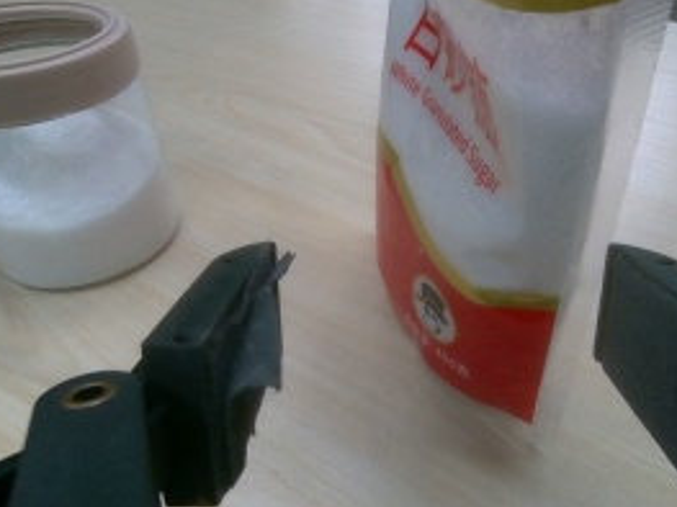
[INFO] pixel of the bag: <500, 153>
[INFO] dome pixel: Dome not found.
